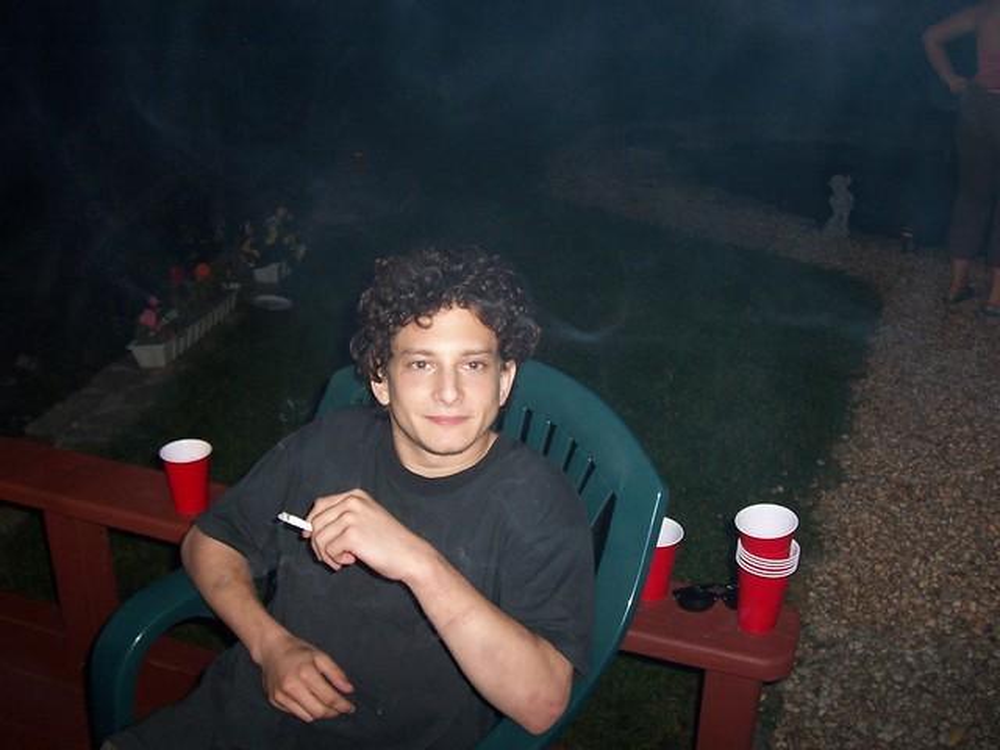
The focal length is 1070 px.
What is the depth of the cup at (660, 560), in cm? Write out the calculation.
Endpoints: (673, 519), (651, 604)
True size ≈ 14.8 cm
Size in the image = √((673 − 651)² + (604 − 519)²) = 88 px
Distance from the camera = focal length × true size / size in the image = 1070 × 14.8 / 88 = 180.0 cm
